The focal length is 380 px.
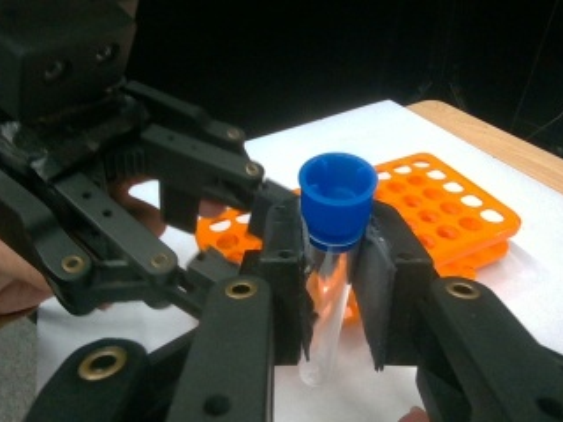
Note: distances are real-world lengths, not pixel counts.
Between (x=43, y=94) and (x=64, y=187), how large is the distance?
36 millimetres

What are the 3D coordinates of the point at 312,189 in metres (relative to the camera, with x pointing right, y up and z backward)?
(0.006, 0.004, -0.073)

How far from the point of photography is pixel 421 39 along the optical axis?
1.469m

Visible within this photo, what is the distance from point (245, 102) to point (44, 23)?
43.11 inches

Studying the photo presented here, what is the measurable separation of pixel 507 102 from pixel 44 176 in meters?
1.613

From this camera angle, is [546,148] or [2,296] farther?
[546,148]

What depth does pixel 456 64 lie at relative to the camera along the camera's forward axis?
4.733ft

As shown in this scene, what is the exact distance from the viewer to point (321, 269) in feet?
0.266

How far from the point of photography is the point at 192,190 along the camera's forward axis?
0.536ft

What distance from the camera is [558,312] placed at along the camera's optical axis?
0.931 feet

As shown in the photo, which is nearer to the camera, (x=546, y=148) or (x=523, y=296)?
(x=523, y=296)

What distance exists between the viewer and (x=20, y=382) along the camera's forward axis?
109.7 centimetres

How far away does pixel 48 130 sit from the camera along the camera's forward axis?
0.138 m

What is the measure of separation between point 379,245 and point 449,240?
9.23 inches

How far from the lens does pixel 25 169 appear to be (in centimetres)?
12.9

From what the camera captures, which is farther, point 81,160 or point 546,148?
point 546,148

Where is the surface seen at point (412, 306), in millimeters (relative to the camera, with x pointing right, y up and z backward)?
(25, -18, -73)
